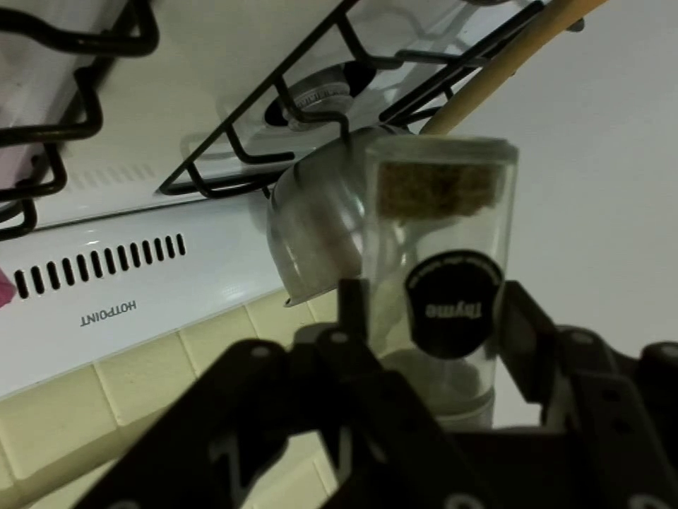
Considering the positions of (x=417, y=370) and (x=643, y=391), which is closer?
(x=643, y=391)

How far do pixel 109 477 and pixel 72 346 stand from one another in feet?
1.142

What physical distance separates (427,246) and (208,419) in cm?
7.4

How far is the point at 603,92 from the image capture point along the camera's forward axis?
46.9 centimetres

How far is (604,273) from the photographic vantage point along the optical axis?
51.6cm

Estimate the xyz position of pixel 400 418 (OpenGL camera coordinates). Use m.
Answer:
(0.011, -0.029, -0.090)

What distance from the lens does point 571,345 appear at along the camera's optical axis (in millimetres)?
123

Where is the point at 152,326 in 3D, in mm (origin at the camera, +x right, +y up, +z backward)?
(-158, -61, -436)

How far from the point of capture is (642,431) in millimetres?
87

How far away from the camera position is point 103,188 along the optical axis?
357 mm

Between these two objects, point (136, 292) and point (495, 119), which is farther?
point (495, 119)

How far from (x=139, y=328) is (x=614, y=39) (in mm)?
472

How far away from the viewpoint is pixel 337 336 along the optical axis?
0.125 m

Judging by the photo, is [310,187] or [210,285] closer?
[310,187]

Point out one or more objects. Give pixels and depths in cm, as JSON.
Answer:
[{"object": "spice bottle", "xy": [441, 212], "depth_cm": 13.8}]

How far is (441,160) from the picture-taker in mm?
134

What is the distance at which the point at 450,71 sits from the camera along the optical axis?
0.363 m

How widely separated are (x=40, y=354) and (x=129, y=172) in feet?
0.488
